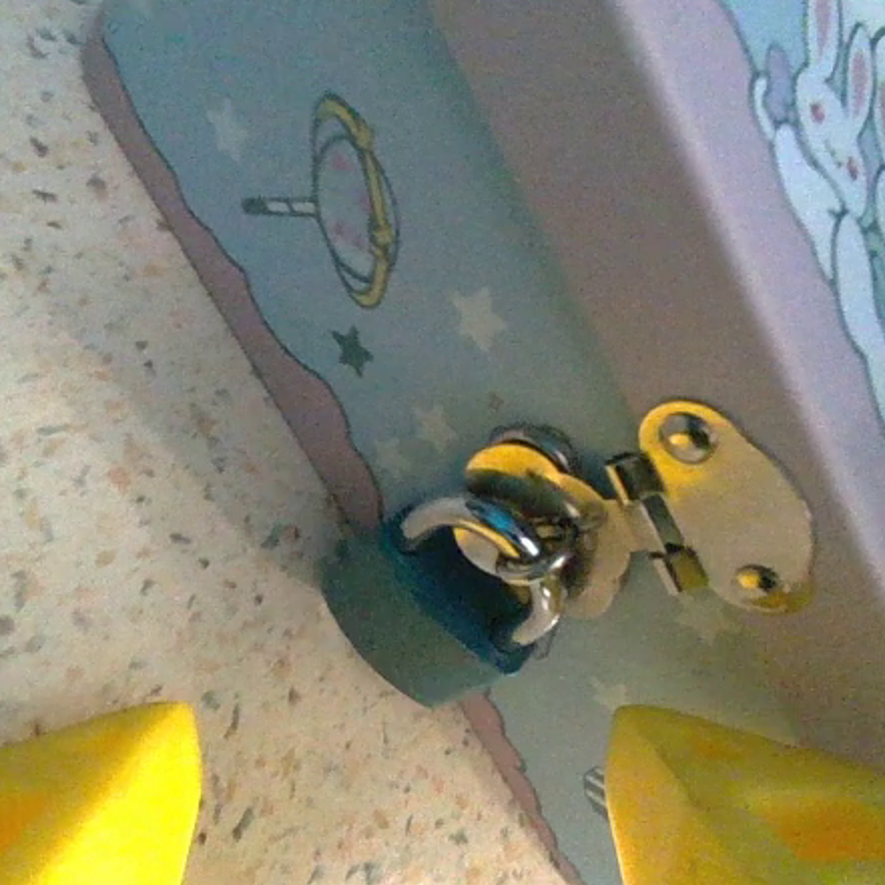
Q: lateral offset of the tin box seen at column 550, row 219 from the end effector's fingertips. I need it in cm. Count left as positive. -1.3
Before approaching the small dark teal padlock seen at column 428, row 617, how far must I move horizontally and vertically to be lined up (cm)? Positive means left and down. [-0.3, -1.0]
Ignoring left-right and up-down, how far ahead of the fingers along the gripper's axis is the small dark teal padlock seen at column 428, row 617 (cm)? 1.1
